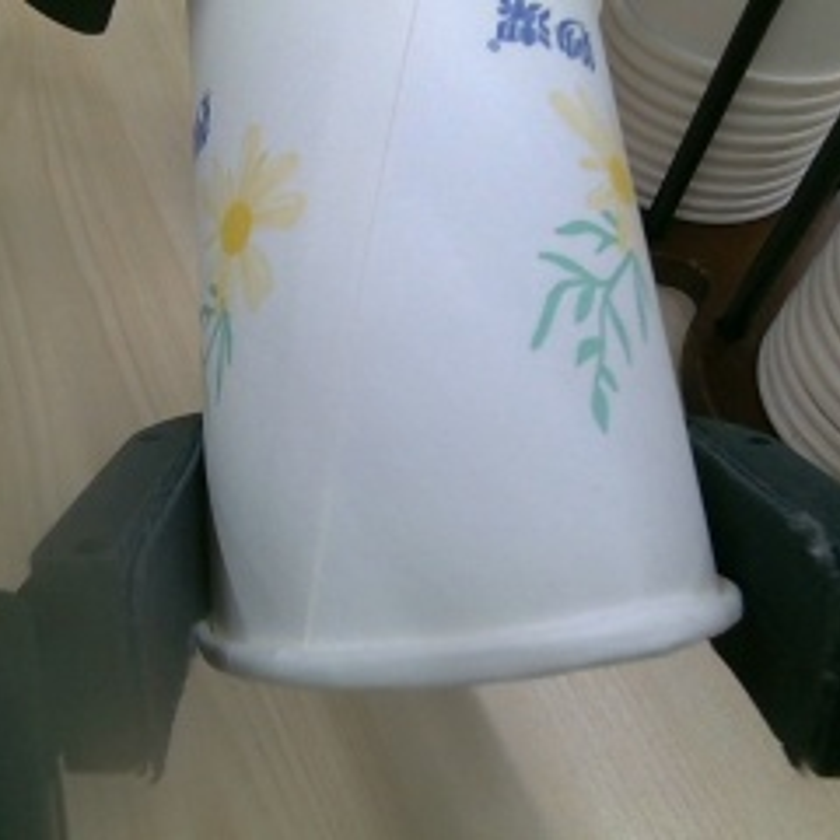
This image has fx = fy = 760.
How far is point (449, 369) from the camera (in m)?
0.060
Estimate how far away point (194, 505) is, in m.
0.075
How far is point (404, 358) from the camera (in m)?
0.060
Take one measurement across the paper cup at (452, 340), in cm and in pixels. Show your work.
Actual size: about 4.2 cm
Opposite edges: (206, 344), (661, 337)
Size in the image = sqrt((661 - 206)^2 + (344 - 337)^2) = 455 px
